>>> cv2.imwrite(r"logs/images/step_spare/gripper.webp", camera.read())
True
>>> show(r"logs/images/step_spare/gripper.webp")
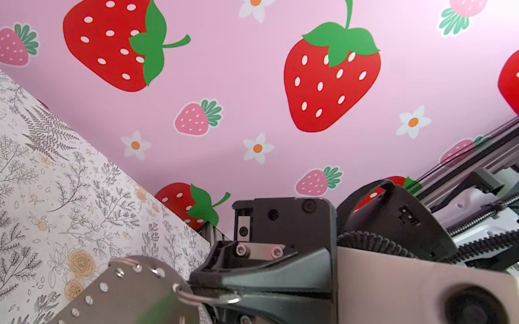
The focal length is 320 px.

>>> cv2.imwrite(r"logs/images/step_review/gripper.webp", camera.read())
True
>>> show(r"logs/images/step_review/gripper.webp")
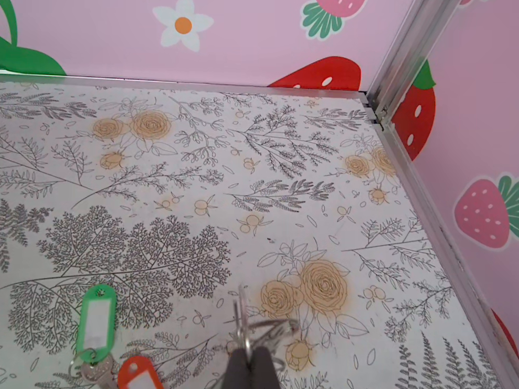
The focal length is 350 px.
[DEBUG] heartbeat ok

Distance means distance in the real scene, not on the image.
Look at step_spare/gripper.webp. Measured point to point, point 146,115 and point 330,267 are 519 mm apart.
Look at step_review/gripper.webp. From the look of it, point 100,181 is 307 mm from the camera.
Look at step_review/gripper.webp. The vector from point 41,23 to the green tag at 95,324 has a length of 294 mm.
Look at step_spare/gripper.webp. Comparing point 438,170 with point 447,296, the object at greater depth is point 438,170.
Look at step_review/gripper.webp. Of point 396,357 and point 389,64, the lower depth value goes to point 396,357.
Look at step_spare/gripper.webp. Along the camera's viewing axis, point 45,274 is 306 mm out.
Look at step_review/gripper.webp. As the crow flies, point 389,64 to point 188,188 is 309 mm.
